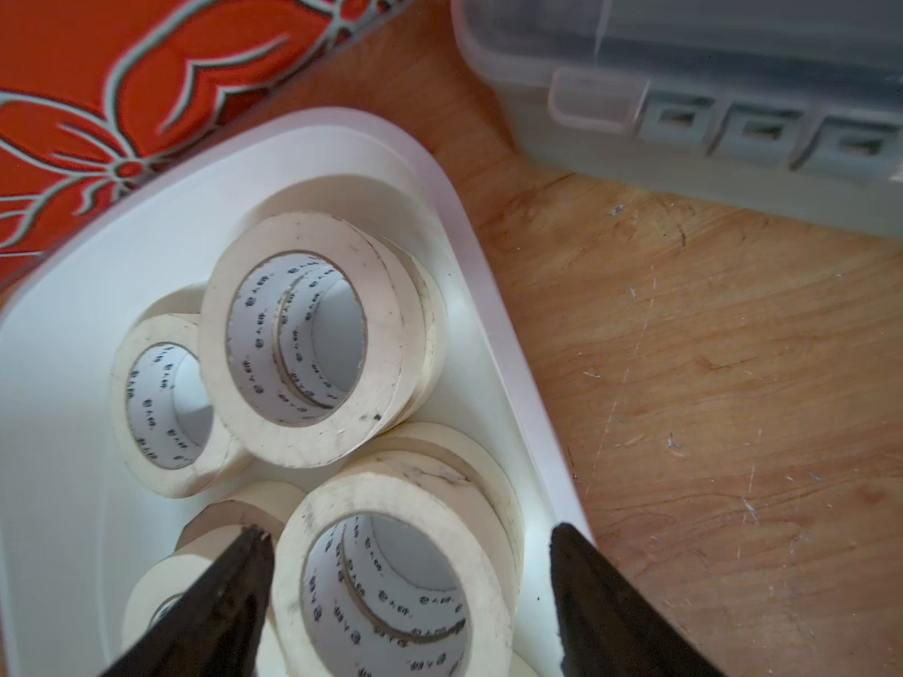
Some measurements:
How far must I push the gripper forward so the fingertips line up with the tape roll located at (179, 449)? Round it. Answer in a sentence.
Counting only the direction the gripper points, the tape roll located at (179, 449) is ahead of the jaw tips by 15 cm.

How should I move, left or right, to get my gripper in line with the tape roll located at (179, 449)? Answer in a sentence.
From the hand's current position, the tape roll located at (179, 449) is to the left.

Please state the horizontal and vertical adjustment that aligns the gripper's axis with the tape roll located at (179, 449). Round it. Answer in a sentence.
To line the gripper up with the tape roll located at (179, 449) in its own frame, it should move 17 cm left and 11 cm down.

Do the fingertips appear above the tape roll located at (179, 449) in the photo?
No.

